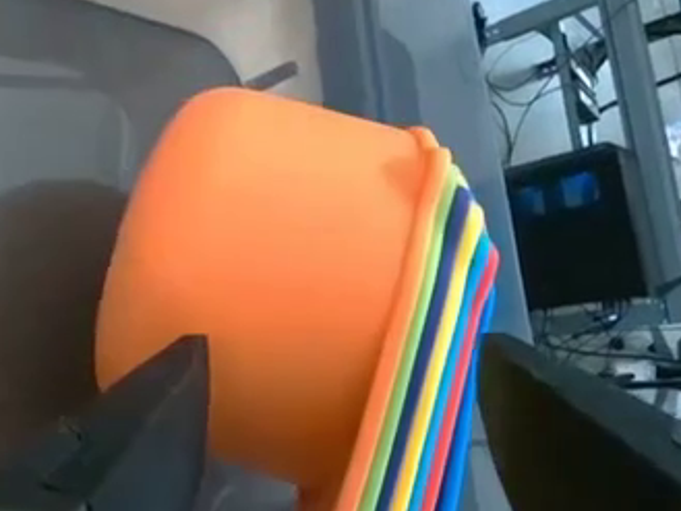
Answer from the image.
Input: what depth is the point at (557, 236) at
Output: 223.9 cm
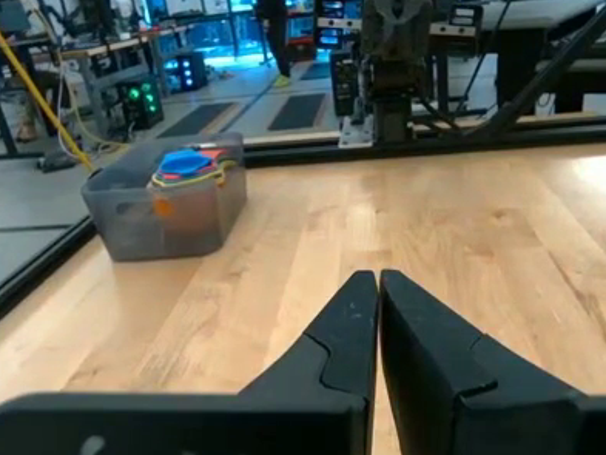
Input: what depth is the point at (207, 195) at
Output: 50.1 cm
